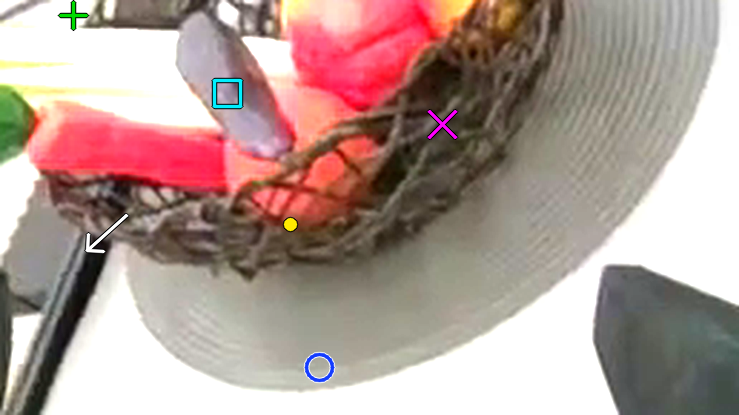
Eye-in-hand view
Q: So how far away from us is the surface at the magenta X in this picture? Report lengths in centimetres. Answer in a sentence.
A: The camera sees the surface at the magenta X at a depth of 38.6 centimeters.
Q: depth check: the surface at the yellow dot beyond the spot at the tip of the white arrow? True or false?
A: False.
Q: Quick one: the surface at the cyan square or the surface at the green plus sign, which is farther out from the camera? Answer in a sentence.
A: Between the surface at the green plus sign and the surface at the cyan square, the greater distance from the camera belongs to the surface at the green plus sign.
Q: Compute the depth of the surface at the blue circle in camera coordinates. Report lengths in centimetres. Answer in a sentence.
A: Looking through the camera, the surface at the blue circle is about 45.0 centimeters away.
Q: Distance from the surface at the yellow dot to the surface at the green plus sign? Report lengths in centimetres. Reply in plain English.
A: Straight-line distance, the surface at the green plus sign to the surface at the yellow dot: 317.0 centimeters.
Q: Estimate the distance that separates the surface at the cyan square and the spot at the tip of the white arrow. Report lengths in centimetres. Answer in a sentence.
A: A straight line from the surface at the cyan square to the spot at the tip of the white arrow would be 21.8 centimeters long.
